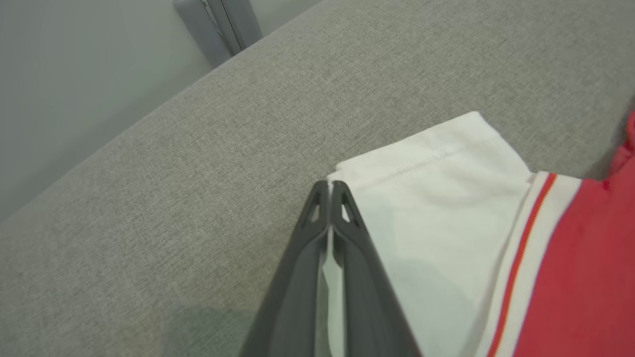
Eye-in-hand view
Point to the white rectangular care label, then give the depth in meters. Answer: I don't see a white rectangular care label.
Locate a white sleeve and estimate the distance from the camera (meters). Answer: <434, 205>, 0.14 m
